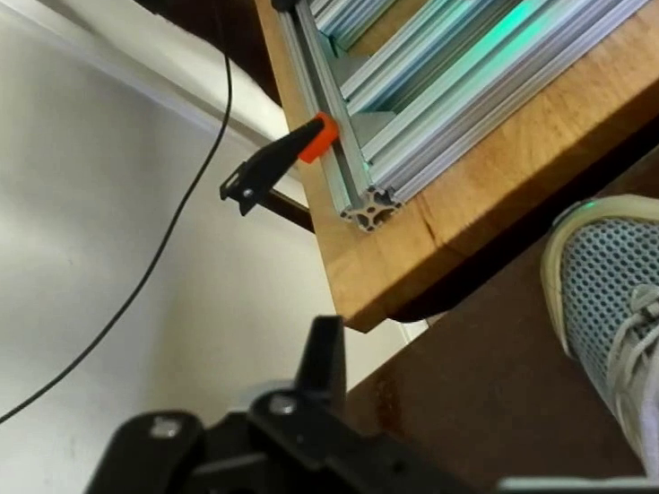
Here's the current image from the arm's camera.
[request] Estimate the camera's range to pixel (192, 420). (in centimeters) Leave out the unit.
[reply] 11.4
[request] Compute the depth of the board at pixel (535, 143) in camera coordinates. (in centimeters) Leave out the unit.
[reply] 41.8
[request] From this vantage point, how far off is the rails at pixel (470, 112) (centimeters)? Leave out the unit.
[reply] 43.2
[request] Check the photo: how much farther is pixel (150, 18) than pixel (313, 155) (centimeters)? Leave out the unit.
[reply] 97.2
[request] Would pixel (42, 41) be farther from the viewpoint than pixel (7, 488)?
[reply] Yes
[request] How much is the distance from the board at pixel (535, 143) to the rails at pixel (470, 112) (centimeters)? Leave out the unit.
[reply] 4.8
[request] Camera distance of pixel (316, 111) (centimeters)? Leave out the unit.
[reply] 54.4
